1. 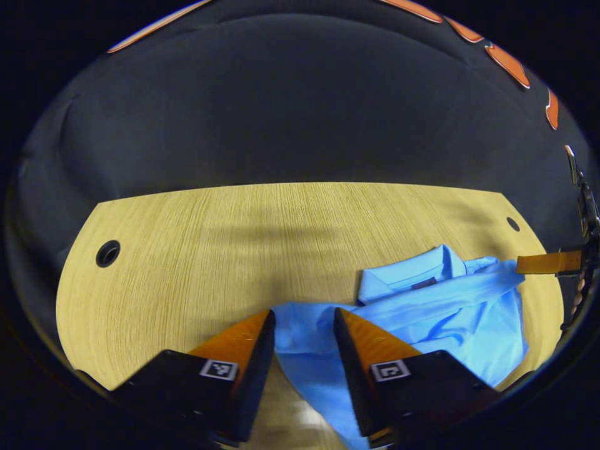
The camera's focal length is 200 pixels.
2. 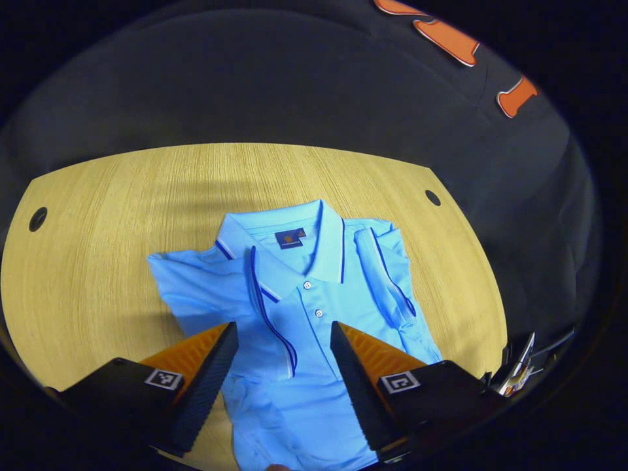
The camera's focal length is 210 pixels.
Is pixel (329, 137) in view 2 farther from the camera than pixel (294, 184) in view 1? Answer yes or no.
yes
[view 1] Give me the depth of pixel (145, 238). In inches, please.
8.6 inches
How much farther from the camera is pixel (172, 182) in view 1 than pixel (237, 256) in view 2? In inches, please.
2.0 inches
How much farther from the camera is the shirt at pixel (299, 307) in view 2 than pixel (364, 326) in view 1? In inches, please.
4.1 inches
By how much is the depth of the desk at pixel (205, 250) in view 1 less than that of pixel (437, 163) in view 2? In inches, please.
11.9 inches
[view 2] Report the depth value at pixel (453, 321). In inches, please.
11.3 inches
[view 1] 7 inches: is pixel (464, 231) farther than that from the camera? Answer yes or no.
yes
